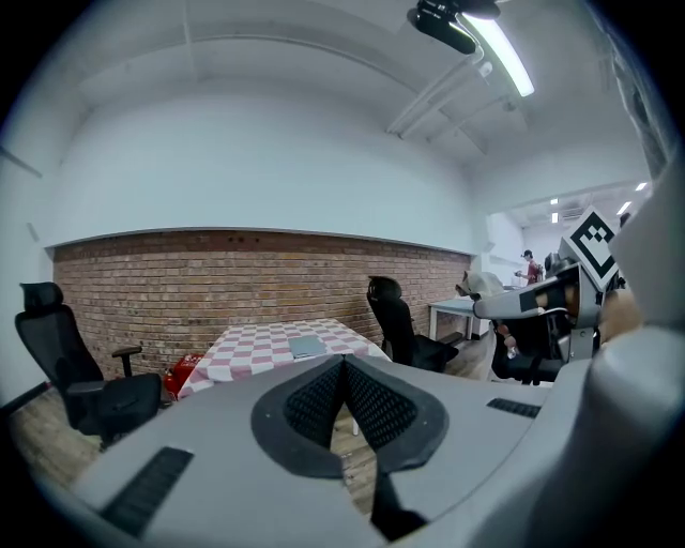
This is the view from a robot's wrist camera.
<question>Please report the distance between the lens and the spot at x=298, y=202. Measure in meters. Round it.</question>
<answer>About 1.09 m</answer>
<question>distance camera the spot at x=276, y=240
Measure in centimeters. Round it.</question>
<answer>About 115 cm</answer>
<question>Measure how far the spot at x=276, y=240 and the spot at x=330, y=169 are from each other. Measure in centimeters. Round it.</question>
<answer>About 73 cm</answer>
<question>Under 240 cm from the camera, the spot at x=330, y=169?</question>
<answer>Yes</answer>
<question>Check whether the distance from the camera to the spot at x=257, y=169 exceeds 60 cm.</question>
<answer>Yes</answer>
